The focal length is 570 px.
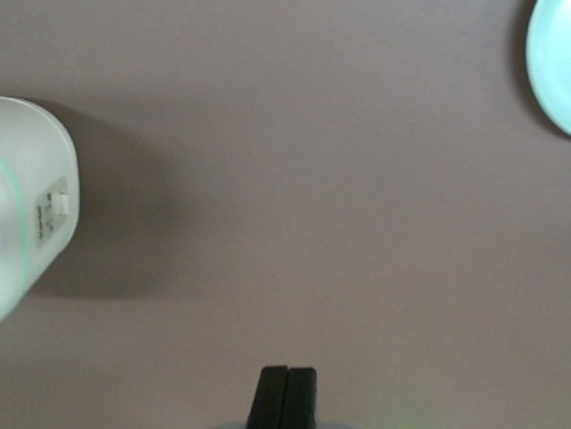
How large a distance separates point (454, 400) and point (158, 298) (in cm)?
34.7

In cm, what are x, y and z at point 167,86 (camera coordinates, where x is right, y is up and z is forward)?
(-10.8, 11.8, 52.3)

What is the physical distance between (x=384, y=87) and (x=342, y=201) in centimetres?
11.8

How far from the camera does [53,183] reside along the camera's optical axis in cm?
47.3

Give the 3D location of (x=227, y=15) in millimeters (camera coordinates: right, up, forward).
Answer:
(-51, 177, 501)

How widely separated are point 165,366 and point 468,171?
378mm

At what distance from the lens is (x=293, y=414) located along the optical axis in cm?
12.4

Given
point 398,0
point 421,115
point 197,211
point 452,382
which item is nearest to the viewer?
point 398,0

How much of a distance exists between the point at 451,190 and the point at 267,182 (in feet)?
0.598

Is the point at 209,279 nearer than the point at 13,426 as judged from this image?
Yes

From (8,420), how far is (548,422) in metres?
0.610

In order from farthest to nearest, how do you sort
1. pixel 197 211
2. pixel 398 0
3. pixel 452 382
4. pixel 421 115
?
pixel 452 382 → pixel 197 211 → pixel 421 115 → pixel 398 0

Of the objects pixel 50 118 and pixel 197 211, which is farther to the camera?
pixel 197 211

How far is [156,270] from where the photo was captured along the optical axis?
0.587m

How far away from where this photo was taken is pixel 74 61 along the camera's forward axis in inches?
20.34

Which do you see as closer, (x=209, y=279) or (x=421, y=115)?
(x=421, y=115)

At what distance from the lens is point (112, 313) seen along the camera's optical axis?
0.604 meters

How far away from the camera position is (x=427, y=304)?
598 millimetres

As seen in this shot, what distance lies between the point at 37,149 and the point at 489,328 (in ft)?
1.559

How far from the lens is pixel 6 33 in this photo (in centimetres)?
50.9

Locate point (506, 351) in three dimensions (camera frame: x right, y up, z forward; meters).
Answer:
(0.246, -0.152, 0.618)

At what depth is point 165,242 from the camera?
577mm

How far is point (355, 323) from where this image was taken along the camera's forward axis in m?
0.607
